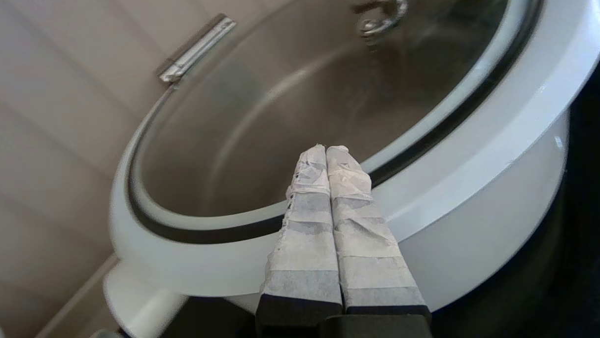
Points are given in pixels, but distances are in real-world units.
> Determine the distance from pixel <6, 301> to pixel <591, 156>. Tell me briefly.
My estimate is 56.6 centimeters.
> What is the distance between the camera and pixel <594, 255>? Tell me briefly.
I'd say 18.2 centimeters.
> How far is it from pixel <594, 255> over to pixel <50, 213>? Tell me briefly.
Close to 48.6 centimeters.
> Is pixel <166, 65> nearer to the camera than pixel <392, 190>, or the other way round? Tell me briefly.
Pixel <392, 190>, I think.
> Tell me how far into the scene pixel <50, 213> sits, measured from the camera. Tell me briefly.
About 36.1 centimeters from the camera.
> Which is further into the scene, pixel <6, 301> or pixel <591, 156>? Tell me briefly.
Farther: pixel <6, 301>
